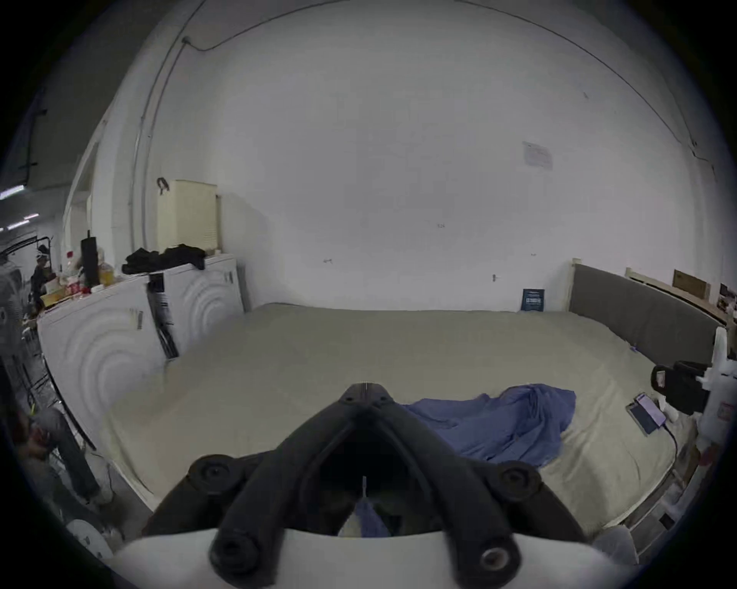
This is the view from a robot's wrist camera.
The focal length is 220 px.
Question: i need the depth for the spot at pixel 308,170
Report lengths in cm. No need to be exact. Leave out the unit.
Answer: 111

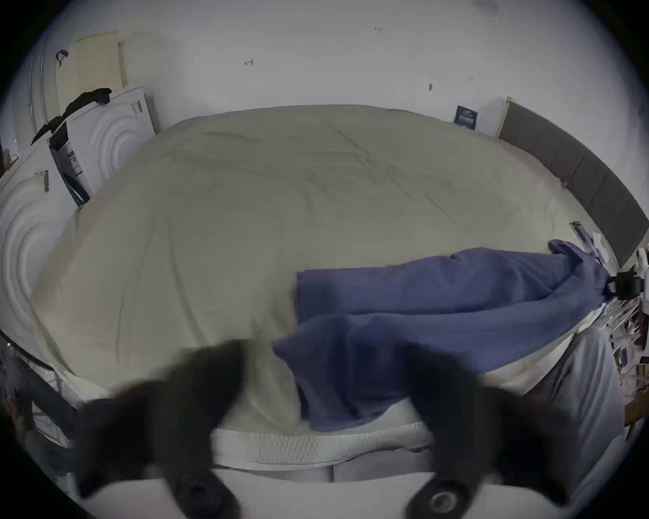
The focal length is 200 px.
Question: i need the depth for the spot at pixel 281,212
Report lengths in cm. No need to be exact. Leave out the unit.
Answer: 24

